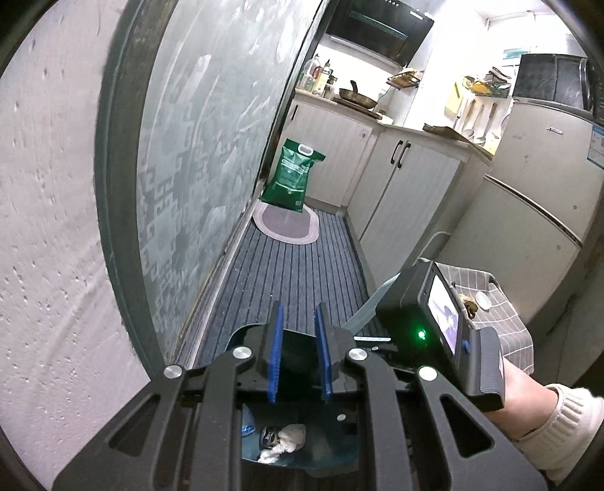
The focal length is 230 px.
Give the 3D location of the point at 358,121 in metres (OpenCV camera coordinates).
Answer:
(0.366, -0.809, 1.261)

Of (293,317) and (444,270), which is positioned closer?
(444,270)

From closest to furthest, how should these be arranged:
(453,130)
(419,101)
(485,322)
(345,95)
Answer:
1. (485,322)
2. (453,130)
3. (419,101)
4. (345,95)

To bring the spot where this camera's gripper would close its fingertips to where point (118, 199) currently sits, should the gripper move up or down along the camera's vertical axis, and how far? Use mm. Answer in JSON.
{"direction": "up", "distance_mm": 71}

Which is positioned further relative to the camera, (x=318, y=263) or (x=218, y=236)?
(x=318, y=263)

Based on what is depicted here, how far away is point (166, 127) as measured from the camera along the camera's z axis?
168 mm

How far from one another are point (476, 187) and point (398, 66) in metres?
1.57

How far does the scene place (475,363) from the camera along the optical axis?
0.11 metres

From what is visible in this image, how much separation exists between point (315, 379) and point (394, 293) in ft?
1.24

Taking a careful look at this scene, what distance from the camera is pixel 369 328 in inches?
32.74

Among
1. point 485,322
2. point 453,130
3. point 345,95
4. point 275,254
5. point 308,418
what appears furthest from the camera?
point 345,95

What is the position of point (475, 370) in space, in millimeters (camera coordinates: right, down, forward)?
(115, 79, 104)

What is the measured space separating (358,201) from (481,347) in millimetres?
1373

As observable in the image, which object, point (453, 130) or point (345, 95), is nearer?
point (453, 130)

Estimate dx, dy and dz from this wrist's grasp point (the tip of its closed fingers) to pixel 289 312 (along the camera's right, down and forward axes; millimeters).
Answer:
(-35, 179, 649)

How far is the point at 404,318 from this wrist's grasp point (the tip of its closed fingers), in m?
0.06

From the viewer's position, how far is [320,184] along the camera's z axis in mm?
1514

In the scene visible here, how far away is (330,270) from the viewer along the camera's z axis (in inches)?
41.90

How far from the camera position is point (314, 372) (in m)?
0.41

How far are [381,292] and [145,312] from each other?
0.37m

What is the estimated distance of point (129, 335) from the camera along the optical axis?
0.519ft

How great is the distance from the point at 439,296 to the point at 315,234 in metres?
1.16

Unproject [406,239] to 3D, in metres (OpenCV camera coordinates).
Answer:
(0.396, -0.040, 0.801)

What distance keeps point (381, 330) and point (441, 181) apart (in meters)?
0.60

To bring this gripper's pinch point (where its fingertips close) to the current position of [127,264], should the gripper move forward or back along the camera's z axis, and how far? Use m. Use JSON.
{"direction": "forward", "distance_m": 0.031}

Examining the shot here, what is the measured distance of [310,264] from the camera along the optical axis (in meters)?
1.05

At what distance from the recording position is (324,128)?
51.14 inches
